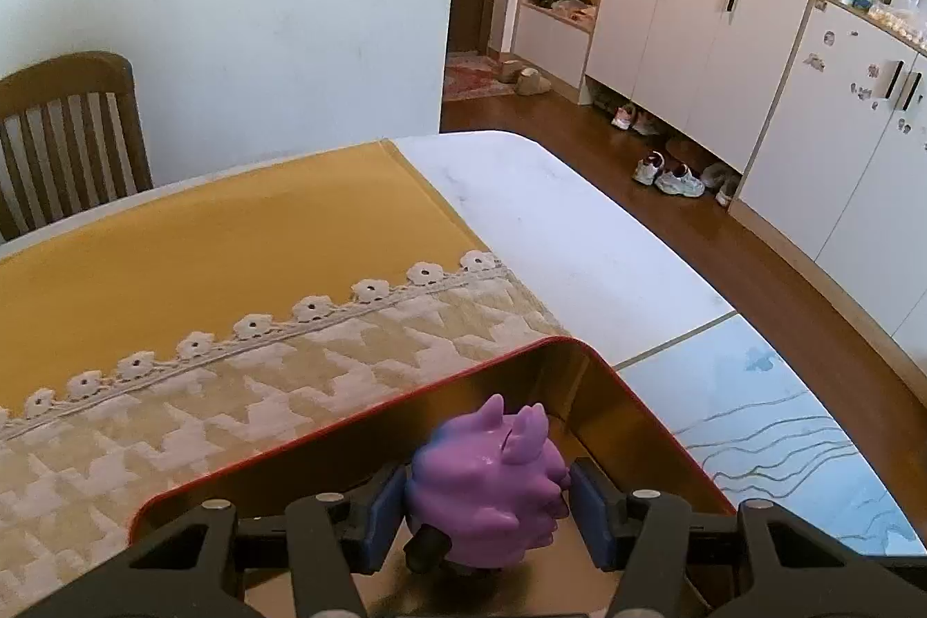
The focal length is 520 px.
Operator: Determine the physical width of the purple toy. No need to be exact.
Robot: Approx. 2 inches.
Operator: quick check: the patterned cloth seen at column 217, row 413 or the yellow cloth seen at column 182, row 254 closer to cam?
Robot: The patterned cloth.
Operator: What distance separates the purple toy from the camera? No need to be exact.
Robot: Approx. 5 inches.
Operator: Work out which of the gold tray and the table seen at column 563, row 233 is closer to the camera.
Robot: The gold tray.
